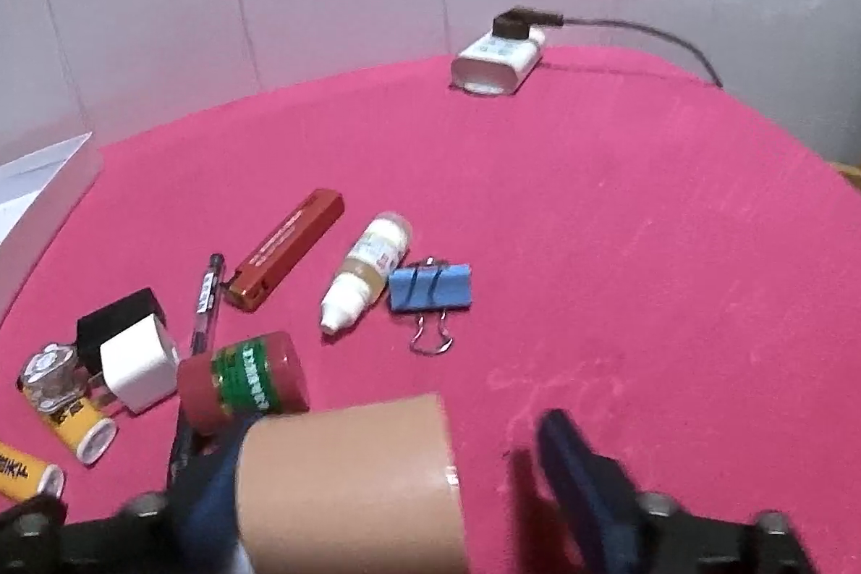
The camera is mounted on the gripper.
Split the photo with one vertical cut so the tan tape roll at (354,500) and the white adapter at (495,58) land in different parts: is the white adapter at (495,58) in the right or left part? right
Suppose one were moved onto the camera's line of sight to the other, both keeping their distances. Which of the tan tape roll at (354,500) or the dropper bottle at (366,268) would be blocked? the dropper bottle
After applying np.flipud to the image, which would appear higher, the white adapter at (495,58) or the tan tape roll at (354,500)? the tan tape roll
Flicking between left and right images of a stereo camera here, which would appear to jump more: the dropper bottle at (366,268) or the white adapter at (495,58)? the dropper bottle
